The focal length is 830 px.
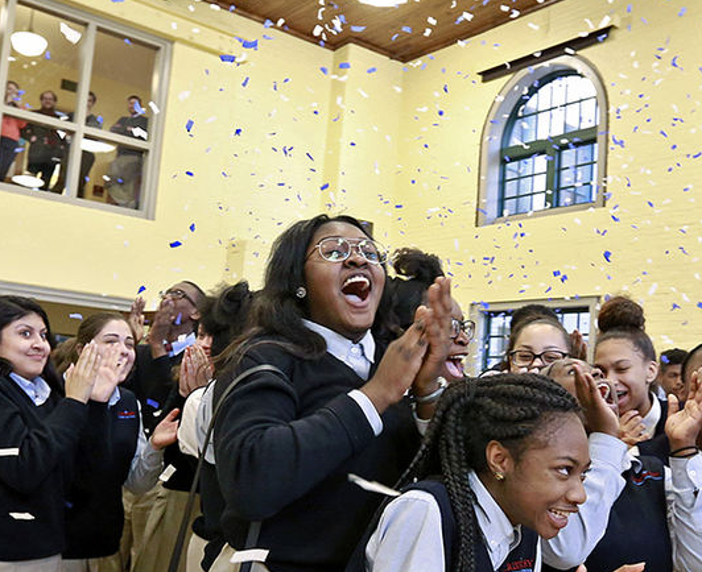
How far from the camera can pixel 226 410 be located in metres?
1.36

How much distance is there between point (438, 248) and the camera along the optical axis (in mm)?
8259

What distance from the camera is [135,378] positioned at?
11.2 feet

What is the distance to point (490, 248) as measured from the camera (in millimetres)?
7696

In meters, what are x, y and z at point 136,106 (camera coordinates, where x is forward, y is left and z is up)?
(7.75, 1.99, 1.67)

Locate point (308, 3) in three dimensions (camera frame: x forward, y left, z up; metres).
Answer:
(8.01, 0.41, 2.68)

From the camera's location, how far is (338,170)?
27.9ft

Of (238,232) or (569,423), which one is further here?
(238,232)

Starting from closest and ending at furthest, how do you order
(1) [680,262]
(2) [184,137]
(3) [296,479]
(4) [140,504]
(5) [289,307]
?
(3) [296,479] → (5) [289,307] → (4) [140,504] → (1) [680,262] → (2) [184,137]

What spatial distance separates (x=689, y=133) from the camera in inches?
250

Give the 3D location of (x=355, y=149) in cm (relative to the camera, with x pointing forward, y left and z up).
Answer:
(862, -4, 140)

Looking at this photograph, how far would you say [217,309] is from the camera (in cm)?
264

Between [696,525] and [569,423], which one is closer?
[569,423]

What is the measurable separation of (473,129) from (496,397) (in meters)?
7.01

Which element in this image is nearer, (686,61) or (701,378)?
(701,378)

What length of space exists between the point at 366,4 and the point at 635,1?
2.41 m

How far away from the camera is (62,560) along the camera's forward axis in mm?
2253

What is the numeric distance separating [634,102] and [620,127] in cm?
21

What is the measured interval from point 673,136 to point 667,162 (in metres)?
0.21

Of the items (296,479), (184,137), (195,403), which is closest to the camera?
(296,479)

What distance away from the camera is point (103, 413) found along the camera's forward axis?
2.23m

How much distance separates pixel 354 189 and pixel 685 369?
6265 millimetres

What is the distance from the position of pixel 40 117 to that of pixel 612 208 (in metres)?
4.85
